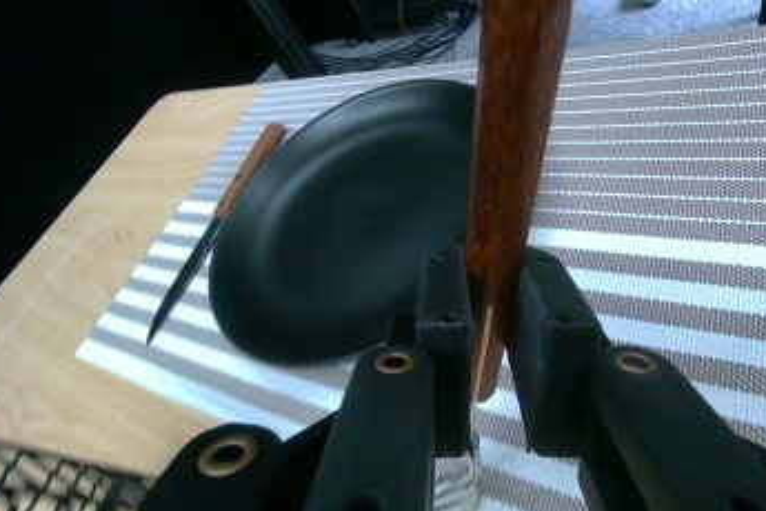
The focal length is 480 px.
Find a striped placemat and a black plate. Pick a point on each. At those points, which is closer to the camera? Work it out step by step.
Striped placemat: at (676, 209), depth ≈ 23.5 cm
Black plate: at (349, 207), depth ≈ 31.8 cm
Depths: 23.5 < 31.8
Closer: striped placemat
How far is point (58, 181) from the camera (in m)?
1.046
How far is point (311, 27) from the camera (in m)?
1.459
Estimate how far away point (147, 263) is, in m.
0.401
